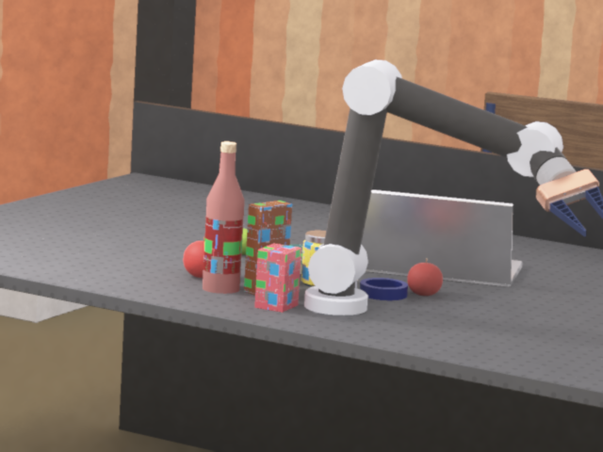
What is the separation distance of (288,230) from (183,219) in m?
0.706

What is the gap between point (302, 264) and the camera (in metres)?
4.612

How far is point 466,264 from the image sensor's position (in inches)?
184.87

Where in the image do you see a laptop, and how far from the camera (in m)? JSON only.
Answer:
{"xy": [440, 237], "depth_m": 4.672}

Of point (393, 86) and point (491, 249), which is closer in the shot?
point (393, 86)

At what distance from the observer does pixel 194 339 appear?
5715 mm

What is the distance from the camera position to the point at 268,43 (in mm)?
7961

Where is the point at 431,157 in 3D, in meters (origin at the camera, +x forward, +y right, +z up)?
(5.313, 0.308, 0.162)

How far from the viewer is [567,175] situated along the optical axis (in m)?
4.336

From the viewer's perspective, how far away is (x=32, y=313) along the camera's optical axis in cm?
689.3

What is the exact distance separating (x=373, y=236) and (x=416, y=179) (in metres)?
0.657

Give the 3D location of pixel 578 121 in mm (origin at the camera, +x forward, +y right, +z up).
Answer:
(6310, 783, 294)

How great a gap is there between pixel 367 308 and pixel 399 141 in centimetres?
97.2

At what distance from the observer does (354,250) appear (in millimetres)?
4377

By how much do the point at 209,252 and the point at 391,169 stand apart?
98.0 cm

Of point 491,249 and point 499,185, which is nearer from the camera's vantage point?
point 491,249

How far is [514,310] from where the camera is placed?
4.511m

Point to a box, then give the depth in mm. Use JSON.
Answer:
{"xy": [278, 278], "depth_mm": 4369}

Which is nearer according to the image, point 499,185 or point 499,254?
point 499,254
